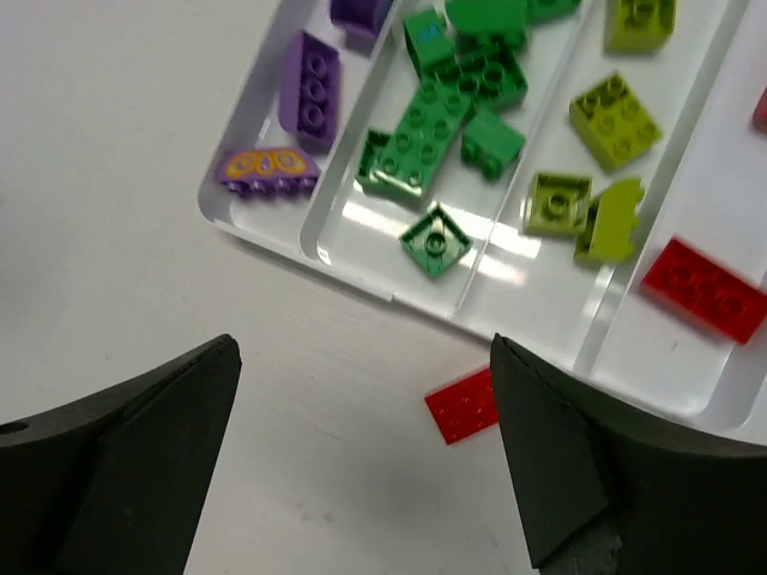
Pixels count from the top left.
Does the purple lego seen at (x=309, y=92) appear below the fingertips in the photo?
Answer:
no
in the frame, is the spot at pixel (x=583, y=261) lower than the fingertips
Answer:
no
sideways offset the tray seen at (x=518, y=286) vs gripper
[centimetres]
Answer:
right: 8.9 centimeters
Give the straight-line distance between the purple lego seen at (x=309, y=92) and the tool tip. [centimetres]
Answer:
20.1 centimeters
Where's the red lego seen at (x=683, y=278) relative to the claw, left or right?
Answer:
right
